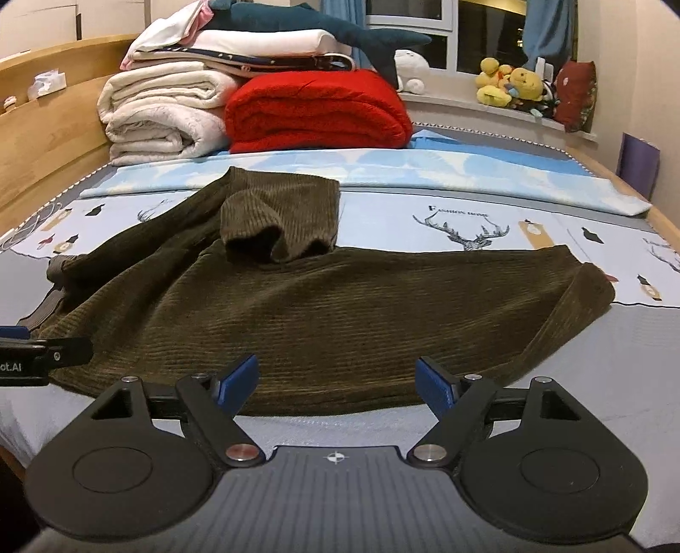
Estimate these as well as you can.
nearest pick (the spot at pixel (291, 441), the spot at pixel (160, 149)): the spot at pixel (291, 441)
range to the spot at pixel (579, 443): 49 mm
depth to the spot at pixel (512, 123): 1147 mm
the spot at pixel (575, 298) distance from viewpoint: 336 mm
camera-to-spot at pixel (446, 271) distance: 429 mm
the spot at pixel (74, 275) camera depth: 340 mm
